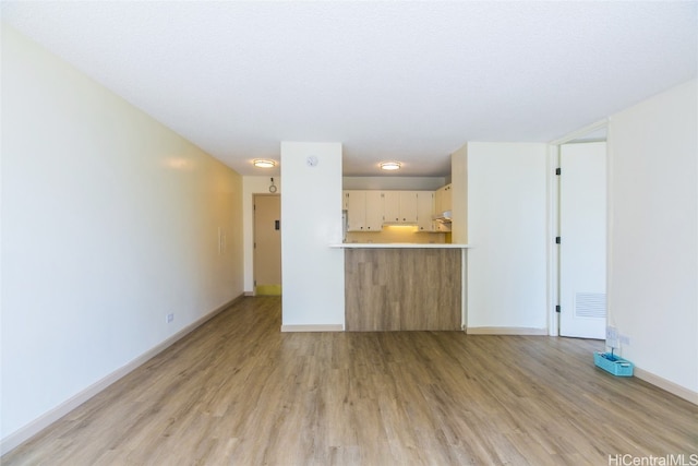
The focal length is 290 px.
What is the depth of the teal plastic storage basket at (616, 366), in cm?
266.6
